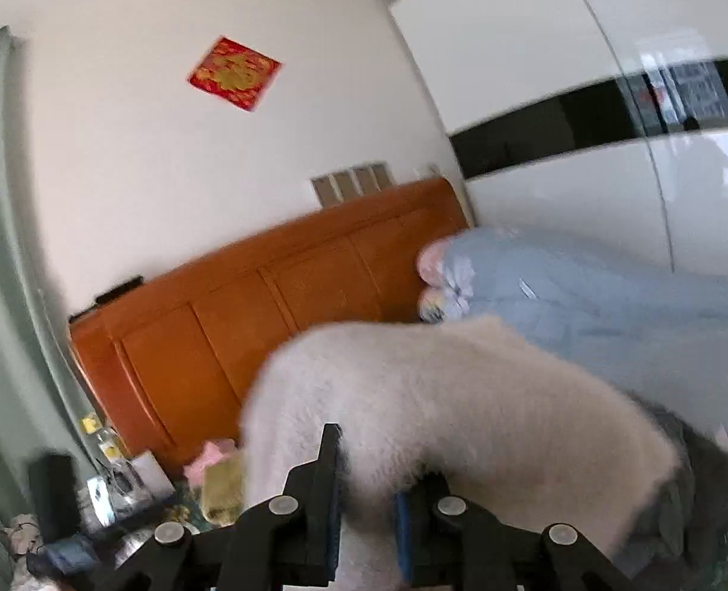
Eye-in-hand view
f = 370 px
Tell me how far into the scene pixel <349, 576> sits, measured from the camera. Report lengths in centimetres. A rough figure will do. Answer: About 9 cm
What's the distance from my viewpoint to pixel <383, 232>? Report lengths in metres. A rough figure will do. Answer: About 1.43 m
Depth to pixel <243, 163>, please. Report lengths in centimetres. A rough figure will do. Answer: About 130 cm
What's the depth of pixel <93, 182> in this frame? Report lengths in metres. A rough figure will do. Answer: About 1.02 m
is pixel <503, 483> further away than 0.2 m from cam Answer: Nope
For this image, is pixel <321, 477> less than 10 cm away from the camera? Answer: Yep
